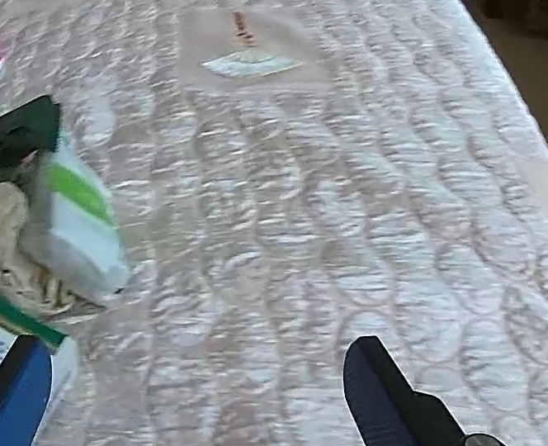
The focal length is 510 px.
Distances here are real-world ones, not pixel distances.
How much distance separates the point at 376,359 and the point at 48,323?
0.563 feet

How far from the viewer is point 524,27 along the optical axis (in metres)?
1.261

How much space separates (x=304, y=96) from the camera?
1.090 ft

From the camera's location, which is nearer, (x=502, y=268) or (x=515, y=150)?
(x=502, y=268)

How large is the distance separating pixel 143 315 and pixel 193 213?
6.5 centimetres

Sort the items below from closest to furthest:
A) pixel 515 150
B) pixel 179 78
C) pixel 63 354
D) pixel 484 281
pixel 63 354
pixel 484 281
pixel 515 150
pixel 179 78

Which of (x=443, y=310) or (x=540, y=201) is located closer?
(x=443, y=310)

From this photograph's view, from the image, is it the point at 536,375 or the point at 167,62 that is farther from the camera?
the point at 167,62

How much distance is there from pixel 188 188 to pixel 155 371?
0.109 m

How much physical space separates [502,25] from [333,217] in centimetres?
136.7

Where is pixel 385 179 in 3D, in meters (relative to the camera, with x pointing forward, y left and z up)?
(0.275, -0.061, 0.023)

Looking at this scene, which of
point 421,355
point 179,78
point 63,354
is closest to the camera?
point 63,354

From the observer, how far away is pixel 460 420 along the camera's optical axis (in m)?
0.190

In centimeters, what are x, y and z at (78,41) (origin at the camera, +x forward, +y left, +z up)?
(40.0, 16.6, 15.9)

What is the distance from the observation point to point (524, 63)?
3.906 feet

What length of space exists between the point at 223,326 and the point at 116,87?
21.1 centimetres

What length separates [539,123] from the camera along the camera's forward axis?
104.3 cm

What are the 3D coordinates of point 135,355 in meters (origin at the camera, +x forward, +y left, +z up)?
(0.212, 0.059, -0.058)

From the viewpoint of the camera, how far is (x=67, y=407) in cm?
19.6

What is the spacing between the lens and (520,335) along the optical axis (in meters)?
0.215

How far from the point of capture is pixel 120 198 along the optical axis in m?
0.275

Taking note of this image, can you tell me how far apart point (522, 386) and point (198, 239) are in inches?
6.77

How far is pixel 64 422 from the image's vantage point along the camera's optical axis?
0.191m
